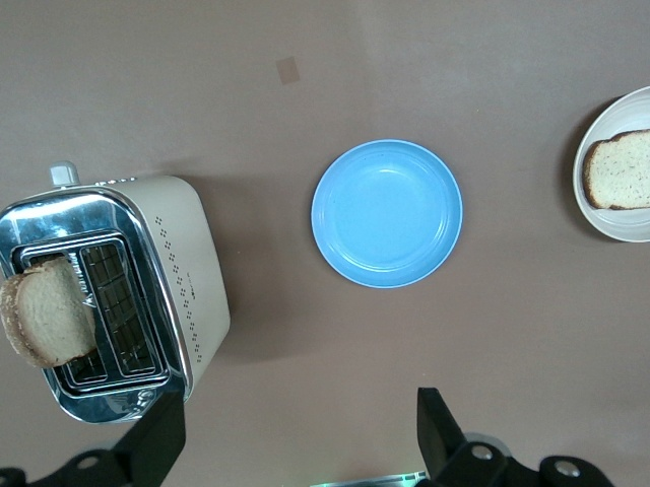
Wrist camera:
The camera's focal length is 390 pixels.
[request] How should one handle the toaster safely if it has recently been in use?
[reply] One should avoid touching its metal top and slots until it has cooled completely.
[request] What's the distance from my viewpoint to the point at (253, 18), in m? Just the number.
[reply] 0.487
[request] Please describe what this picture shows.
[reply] The picture shows a toaster with a slice of bread at its slots, an empty blue plate, and a white plate holding another slice of bread on a plain surface, with dark gripper parts at the lower edge.
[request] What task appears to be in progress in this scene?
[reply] Toasting slices of bread
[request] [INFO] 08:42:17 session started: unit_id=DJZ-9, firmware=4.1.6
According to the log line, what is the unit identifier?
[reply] The unit identifier is DJZ-9.
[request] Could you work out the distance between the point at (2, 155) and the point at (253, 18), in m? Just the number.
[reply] 0.388
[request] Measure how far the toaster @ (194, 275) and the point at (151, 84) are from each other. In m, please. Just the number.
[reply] 0.260
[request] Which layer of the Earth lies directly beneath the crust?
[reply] The mantle
